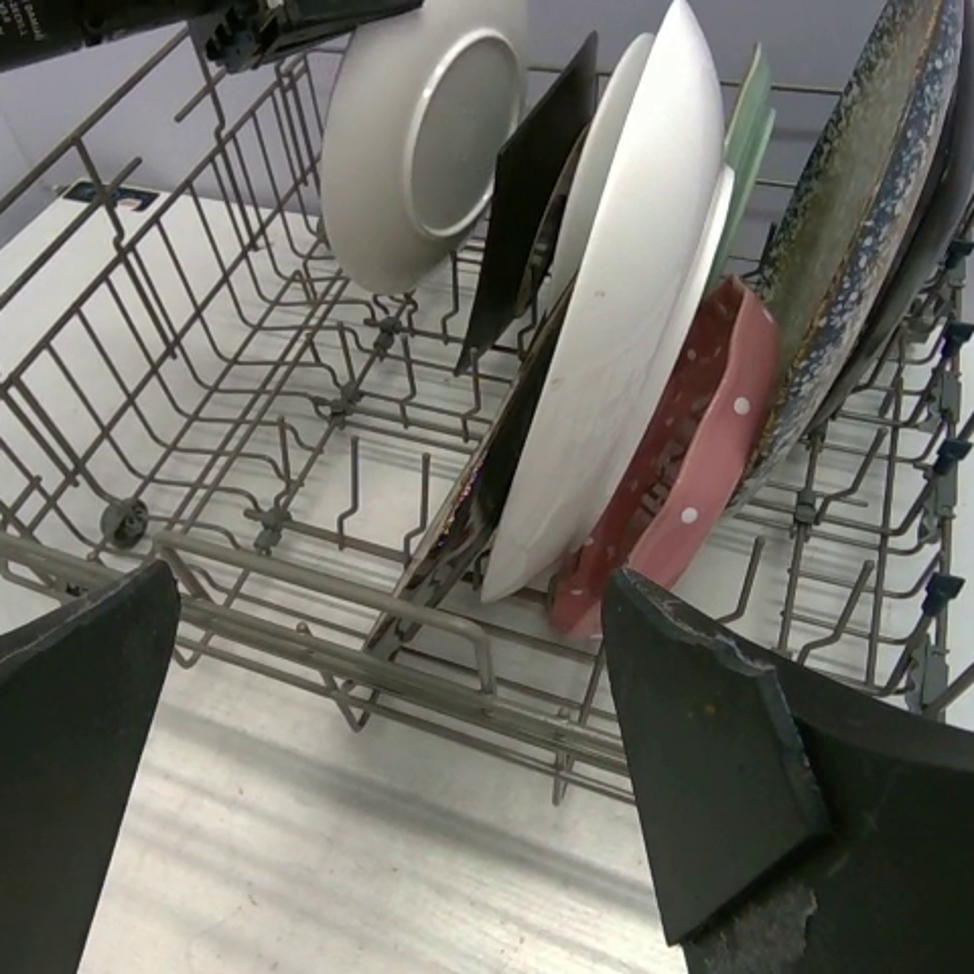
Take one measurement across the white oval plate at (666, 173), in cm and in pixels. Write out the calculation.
True size ≈ 18.7 cm
Edges: (547, 566), (708, 50)
Size in pixels = √((708 − 547)² + (566 − 50)²) = 541 px
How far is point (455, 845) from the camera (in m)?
0.411
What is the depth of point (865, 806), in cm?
6.7
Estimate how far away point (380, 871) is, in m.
0.407
